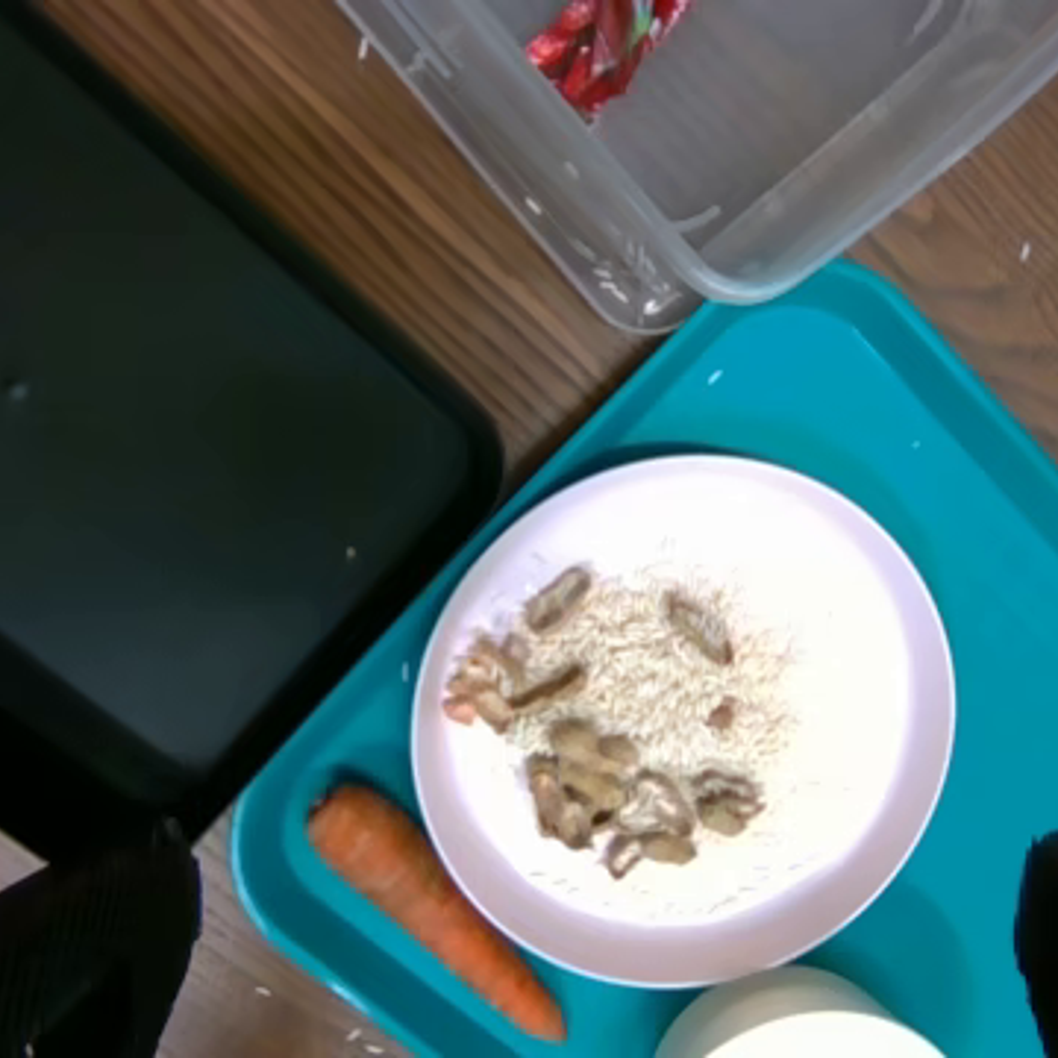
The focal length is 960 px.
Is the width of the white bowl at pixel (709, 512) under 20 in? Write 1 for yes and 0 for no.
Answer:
1
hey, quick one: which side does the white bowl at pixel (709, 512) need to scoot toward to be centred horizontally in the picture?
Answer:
left
